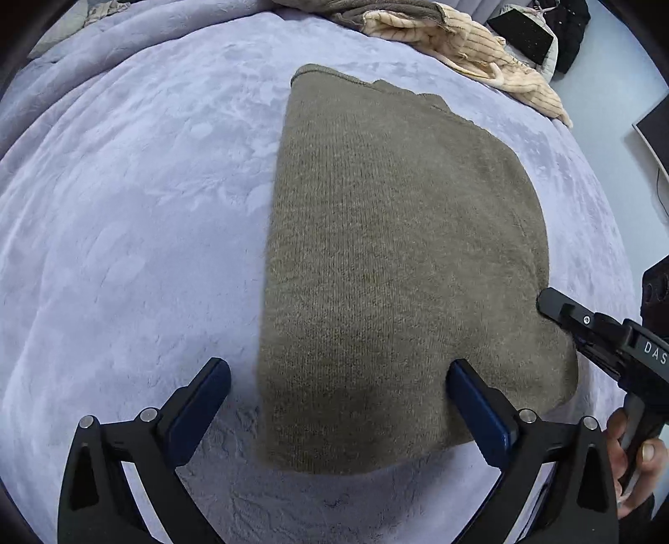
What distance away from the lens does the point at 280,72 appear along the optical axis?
7.55 inches

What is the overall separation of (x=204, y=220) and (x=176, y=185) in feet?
0.133

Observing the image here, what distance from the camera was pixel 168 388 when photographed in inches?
3.92

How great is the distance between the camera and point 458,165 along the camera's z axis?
0.155 meters

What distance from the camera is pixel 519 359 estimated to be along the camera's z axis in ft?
0.388

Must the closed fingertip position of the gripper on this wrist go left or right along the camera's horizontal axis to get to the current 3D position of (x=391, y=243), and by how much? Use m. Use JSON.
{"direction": "right", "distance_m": 0.023}

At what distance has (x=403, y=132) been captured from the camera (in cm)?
14.6

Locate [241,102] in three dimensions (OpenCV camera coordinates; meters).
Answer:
(-0.081, -0.156, 0.168)

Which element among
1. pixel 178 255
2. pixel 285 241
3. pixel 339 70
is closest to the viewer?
pixel 285 241

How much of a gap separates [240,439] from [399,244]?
0.375 feet

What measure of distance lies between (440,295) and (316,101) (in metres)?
0.140

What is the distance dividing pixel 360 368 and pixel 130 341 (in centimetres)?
12.0

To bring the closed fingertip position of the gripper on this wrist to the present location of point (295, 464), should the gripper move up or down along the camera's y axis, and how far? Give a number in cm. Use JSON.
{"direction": "down", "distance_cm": 3.2}

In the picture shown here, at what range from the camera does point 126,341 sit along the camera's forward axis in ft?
0.339

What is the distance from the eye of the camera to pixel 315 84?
14.9 centimetres

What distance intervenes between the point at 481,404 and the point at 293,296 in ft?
0.259

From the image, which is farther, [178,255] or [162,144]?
[162,144]

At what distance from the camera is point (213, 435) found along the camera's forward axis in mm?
97

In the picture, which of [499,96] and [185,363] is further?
[499,96]

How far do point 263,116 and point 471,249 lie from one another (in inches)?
7.15

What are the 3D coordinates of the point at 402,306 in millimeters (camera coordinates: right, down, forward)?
(26, 8, 99)

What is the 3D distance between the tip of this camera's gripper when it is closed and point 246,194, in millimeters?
110

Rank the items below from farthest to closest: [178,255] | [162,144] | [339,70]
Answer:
[339,70] → [162,144] → [178,255]

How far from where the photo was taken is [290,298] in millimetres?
93

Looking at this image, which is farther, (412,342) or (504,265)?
(504,265)

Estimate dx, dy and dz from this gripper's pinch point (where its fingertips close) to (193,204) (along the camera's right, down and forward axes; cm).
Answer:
(-8.9, -8.6, 0.8)

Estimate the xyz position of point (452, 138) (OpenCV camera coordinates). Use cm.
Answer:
(9.3, -11.8, 16.8)
